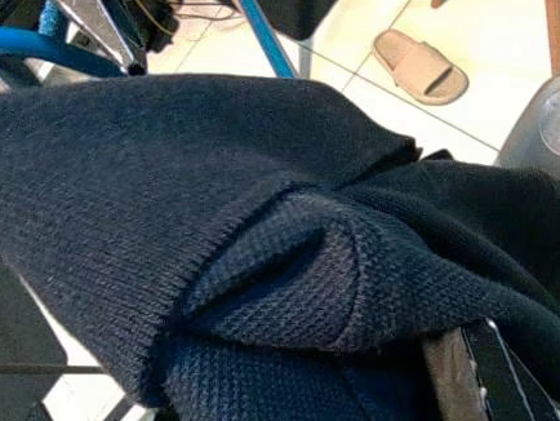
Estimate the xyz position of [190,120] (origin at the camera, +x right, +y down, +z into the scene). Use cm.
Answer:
(-1.5, -1.5, 9.0)

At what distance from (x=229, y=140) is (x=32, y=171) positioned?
0.030 m

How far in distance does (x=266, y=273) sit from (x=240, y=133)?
0.037 m

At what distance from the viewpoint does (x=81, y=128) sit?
7.9 cm

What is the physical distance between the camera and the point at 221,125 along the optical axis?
9.5cm

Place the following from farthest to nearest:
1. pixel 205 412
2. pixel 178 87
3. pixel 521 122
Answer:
pixel 521 122
pixel 178 87
pixel 205 412

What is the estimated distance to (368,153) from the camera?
0.122 m

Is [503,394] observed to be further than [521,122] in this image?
No

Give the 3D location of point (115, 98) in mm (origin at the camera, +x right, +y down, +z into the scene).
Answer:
(-26, -18, 86)

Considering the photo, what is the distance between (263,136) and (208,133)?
0.015 m

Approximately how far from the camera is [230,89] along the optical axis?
10.7cm

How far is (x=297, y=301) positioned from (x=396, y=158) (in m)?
0.073

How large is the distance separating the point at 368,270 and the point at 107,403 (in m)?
1.432

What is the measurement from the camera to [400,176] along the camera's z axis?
0.129 metres

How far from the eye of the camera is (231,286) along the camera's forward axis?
6.4 cm

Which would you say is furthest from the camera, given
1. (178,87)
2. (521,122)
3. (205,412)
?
(521,122)

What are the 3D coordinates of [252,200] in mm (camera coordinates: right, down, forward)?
(-4, -1, 70)

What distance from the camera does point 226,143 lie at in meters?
0.088

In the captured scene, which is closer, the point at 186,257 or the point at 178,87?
the point at 186,257

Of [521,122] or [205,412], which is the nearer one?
[205,412]

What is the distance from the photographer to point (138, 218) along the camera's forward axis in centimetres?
6.9

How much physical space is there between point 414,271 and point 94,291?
0.138 feet

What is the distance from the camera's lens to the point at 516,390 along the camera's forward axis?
2.74 inches
